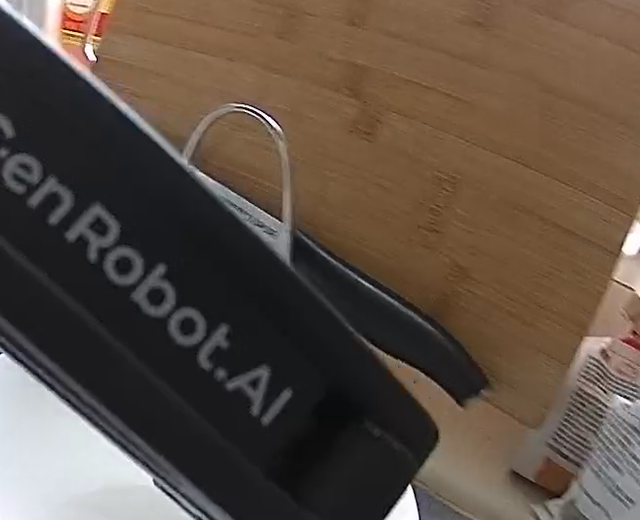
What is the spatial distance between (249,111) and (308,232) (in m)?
0.073

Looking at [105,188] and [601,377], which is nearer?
[105,188]

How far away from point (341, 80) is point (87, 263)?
0.360 metres

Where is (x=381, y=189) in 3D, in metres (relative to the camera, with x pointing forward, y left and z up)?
(0.384, -0.033, 0.038)

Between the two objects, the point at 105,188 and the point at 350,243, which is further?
the point at 350,243

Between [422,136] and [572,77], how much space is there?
8.6cm

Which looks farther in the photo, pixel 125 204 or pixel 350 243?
pixel 350 243

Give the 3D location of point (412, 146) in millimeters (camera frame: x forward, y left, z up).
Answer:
(379, -49, 60)

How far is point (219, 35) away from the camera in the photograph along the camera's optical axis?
1.409 feet

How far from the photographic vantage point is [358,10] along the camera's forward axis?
15.51 inches

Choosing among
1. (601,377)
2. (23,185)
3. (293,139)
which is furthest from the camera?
(293,139)

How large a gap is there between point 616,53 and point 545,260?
0.114 m

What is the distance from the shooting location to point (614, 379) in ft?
1.208

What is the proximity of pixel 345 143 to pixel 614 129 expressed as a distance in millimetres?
143

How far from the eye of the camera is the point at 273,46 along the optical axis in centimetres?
41.4

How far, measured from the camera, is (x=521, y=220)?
355 mm

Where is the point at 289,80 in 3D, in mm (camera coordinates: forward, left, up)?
(409, 14, 103)

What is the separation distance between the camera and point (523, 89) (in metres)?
0.356

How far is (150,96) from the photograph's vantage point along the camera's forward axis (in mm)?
449

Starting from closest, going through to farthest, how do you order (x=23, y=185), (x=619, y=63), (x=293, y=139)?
(x=23, y=185)
(x=619, y=63)
(x=293, y=139)

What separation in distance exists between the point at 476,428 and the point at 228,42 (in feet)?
0.890

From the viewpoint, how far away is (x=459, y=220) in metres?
0.367

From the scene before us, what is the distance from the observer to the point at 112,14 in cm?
46.6
